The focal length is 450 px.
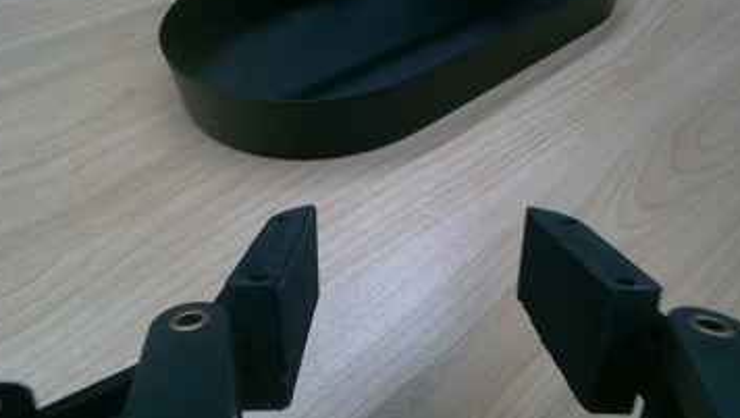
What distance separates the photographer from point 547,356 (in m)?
0.137

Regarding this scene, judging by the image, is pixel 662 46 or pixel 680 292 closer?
pixel 680 292

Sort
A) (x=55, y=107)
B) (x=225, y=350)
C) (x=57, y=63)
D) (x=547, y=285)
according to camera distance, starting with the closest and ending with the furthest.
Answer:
(x=225, y=350)
(x=547, y=285)
(x=55, y=107)
(x=57, y=63)

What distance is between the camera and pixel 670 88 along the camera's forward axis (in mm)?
225

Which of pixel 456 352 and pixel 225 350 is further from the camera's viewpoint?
pixel 456 352

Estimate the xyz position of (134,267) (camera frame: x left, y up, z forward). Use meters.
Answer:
(0.087, -0.022, 0.166)

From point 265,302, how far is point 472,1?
0.279 meters

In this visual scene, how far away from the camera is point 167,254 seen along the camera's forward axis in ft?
0.556

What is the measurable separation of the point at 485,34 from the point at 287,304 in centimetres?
23.5

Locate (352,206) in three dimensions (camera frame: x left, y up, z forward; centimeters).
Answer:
(0.7, 0.1, 18.2)

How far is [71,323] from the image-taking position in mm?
152

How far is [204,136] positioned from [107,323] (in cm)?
9.8

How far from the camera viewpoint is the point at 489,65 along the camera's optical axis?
218 millimetres

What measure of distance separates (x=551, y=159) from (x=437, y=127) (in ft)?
0.174

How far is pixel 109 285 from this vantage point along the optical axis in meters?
0.162

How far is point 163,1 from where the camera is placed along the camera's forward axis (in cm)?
31.8

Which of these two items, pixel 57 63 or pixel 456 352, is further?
pixel 57 63

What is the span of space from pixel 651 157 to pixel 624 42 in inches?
3.89

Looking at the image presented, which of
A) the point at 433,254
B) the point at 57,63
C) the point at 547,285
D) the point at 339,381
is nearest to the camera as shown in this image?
the point at 547,285

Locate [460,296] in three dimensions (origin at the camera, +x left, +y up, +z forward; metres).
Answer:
(-0.031, -0.030, 0.152)

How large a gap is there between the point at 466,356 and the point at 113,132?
0.637 ft

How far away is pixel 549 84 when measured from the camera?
0.232 metres

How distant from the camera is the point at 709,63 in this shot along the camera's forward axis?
23.8 centimetres
